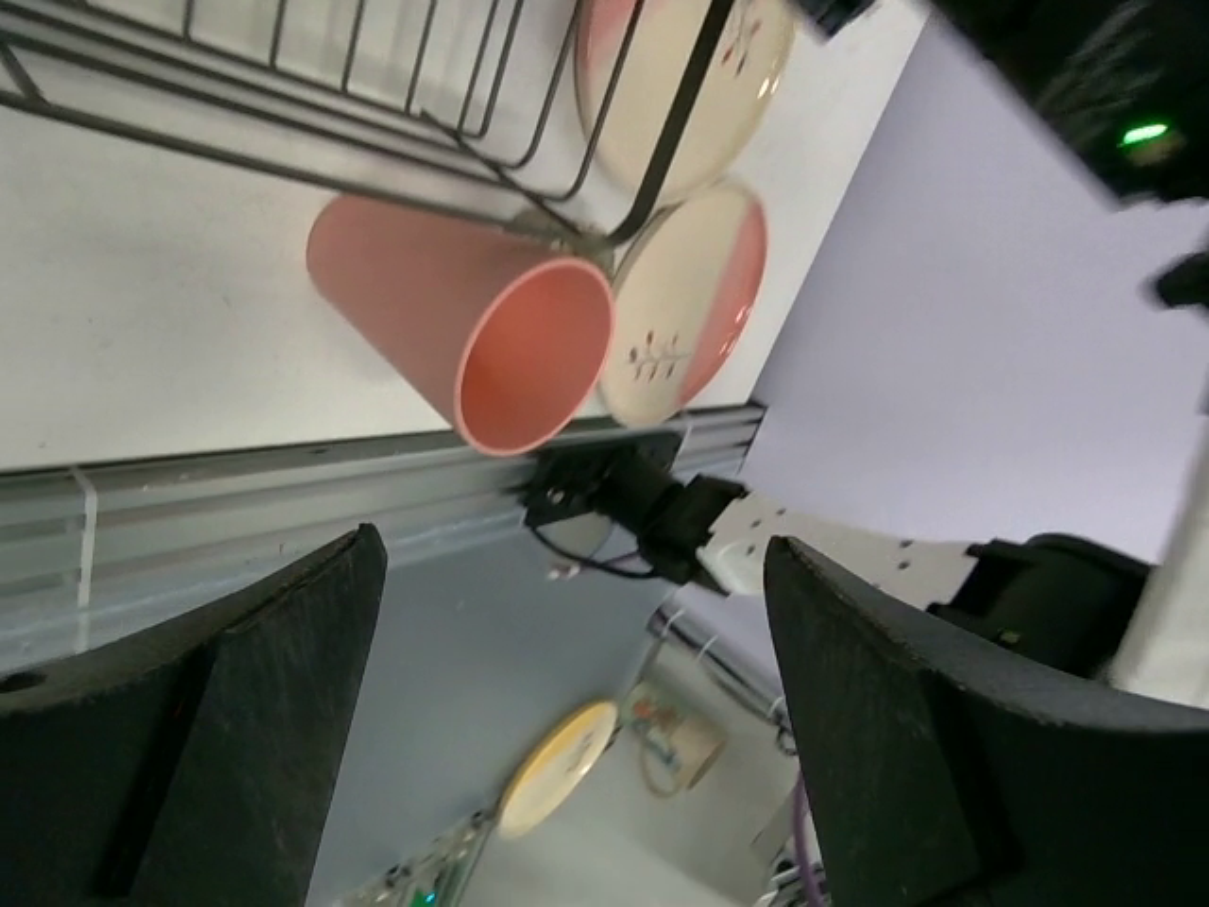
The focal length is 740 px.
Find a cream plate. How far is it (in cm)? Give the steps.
Position in the image: (686, 284)
Edge pixels: (630, 425), (728, 181)
Size in pixels = √((728 − 630)² + (425 − 181)²) = 263 px
True size ≈ 20.8 cm
Depth = focal length × true size ÷ size in pixels = 740 × 20.8 ÷ 263 = 58.5 cm
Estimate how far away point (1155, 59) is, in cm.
15.4
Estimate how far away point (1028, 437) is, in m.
0.713
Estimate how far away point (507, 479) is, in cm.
55.0
